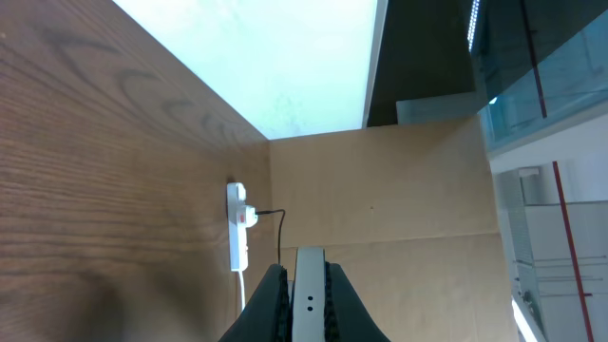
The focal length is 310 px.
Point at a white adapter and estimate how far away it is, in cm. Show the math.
Position in the image: (241, 212)
Edges: (240, 183), (245, 268)
Apparent size = √((245 - 240)² + (268 - 183)²) = 85 px
Actual size ≈ 20.4 cm
Distance = focal length · actual size / apparent size = 310 · 20.4 / 85 = 74.4 cm
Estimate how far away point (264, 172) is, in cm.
108.6
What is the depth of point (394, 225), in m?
1.058
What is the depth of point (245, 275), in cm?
80.3
